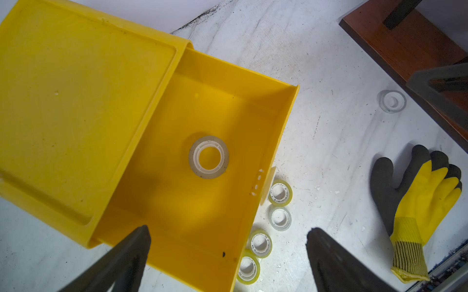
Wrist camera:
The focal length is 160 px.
[request] Does the single tape roll appear on the left or right relative to the tool tip?
[reply] left
[request] How far should I advance the hand so its fingertips are level with the single tape roll?
[reply] roughly 4.2 in
